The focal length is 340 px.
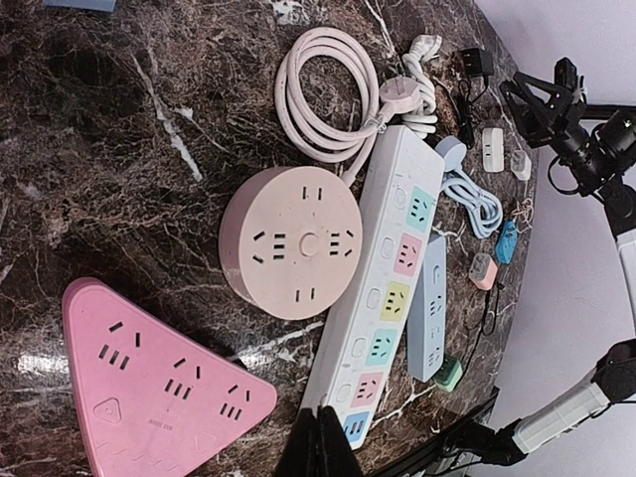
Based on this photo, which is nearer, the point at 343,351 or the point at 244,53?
the point at 244,53

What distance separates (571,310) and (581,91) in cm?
51.6

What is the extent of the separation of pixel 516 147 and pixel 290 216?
0.54 m

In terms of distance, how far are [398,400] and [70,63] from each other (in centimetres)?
45.4

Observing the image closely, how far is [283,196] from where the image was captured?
0.20 metres

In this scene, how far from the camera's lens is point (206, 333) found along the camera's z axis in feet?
0.69

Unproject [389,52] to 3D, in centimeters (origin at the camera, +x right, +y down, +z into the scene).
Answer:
(7.5, -17.7, 28.3)

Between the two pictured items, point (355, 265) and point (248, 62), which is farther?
point (355, 265)

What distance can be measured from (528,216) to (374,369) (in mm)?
569

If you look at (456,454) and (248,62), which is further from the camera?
(456,454)

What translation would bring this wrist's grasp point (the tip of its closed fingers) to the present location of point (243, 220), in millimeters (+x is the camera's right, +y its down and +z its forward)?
(-39, -65, 94)

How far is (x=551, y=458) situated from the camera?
0.58 m

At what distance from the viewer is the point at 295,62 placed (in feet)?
0.68

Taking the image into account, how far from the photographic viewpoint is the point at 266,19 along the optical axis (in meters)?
0.20

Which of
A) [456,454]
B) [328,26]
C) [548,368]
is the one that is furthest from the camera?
[548,368]

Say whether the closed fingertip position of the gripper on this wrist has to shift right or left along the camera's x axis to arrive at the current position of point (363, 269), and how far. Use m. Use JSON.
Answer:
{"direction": "right", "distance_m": 0.038}

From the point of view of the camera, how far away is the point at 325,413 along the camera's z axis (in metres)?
0.08

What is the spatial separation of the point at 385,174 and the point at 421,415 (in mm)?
371

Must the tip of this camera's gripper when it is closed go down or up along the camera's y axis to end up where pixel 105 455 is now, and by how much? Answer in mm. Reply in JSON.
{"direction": "down", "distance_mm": 61}

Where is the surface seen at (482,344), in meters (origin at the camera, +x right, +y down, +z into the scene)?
(0.315, 0.191, 0.547)

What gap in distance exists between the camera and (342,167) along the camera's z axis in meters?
0.26

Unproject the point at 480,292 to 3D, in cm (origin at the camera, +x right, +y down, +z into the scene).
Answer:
(27.2, 8.4, 49.2)

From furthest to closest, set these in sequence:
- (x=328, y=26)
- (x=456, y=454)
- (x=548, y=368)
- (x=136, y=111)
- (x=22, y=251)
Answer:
(x=548, y=368)
(x=456, y=454)
(x=328, y=26)
(x=136, y=111)
(x=22, y=251)

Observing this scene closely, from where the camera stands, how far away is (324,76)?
241 millimetres

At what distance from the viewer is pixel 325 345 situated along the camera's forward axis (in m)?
0.27

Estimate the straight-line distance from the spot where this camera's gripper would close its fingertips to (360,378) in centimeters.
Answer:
19.6

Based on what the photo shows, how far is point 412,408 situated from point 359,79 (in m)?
0.41
